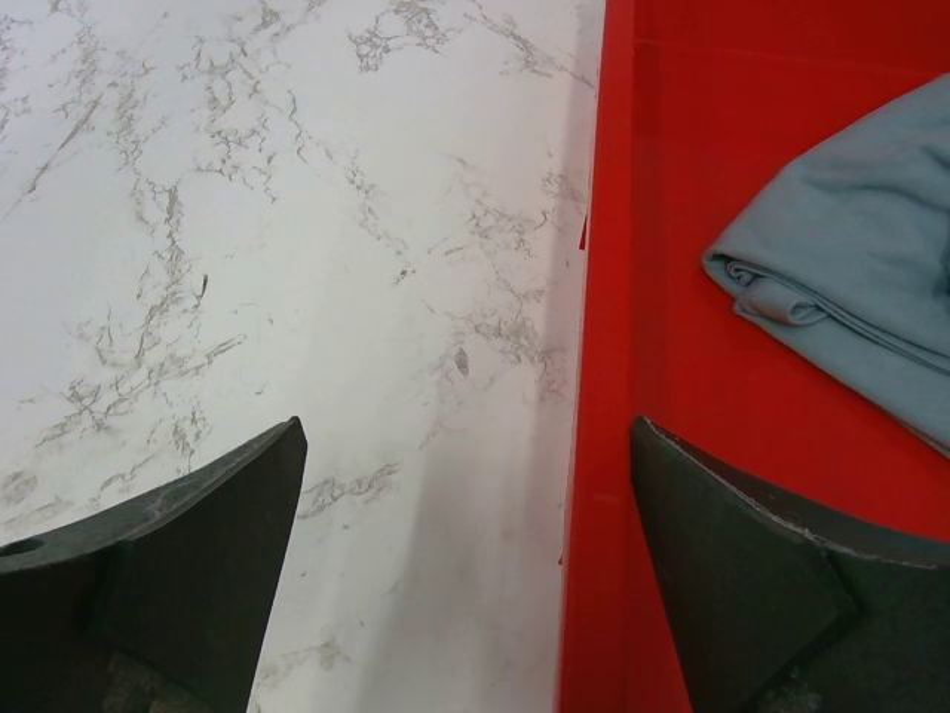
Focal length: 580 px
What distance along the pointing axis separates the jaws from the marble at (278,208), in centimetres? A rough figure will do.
17
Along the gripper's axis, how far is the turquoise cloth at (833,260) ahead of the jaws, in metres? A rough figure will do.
0.11
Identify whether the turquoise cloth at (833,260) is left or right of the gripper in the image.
right
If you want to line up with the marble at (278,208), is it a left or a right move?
left
